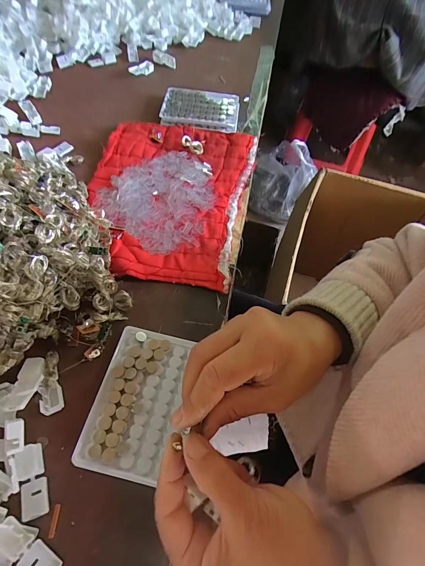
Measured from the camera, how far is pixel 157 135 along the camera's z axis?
49.2 cm

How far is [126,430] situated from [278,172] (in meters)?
1.280

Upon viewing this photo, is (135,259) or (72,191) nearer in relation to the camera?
(135,259)

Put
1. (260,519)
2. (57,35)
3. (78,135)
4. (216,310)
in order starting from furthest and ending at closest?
(57,35) > (78,135) > (216,310) > (260,519)

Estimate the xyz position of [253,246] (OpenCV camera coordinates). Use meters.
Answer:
(0.131, -0.118, 0.990)

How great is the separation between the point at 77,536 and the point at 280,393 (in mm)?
203

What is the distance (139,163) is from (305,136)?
125.9 cm

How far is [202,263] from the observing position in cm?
38.2

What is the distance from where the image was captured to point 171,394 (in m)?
0.298

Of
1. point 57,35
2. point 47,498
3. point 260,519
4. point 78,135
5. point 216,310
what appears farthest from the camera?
point 57,35

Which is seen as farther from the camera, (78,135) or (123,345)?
(78,135)

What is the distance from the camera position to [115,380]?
0.296 m

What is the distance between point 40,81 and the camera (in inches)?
22.52

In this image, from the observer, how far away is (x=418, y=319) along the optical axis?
21.5 centimetres

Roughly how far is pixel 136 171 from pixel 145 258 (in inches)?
6.15

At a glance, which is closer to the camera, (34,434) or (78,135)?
(34,434)

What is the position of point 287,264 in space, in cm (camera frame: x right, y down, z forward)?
(22.0, -5.4, 89.8)

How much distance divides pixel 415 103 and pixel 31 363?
1.380 metres

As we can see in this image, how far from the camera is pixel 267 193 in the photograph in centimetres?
138.5

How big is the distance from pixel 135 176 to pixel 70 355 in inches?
10.43

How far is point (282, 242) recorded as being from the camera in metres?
0.897

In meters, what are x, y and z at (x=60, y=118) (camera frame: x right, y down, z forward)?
(-0.263, -0.284, 0.529)

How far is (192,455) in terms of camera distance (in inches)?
7.46
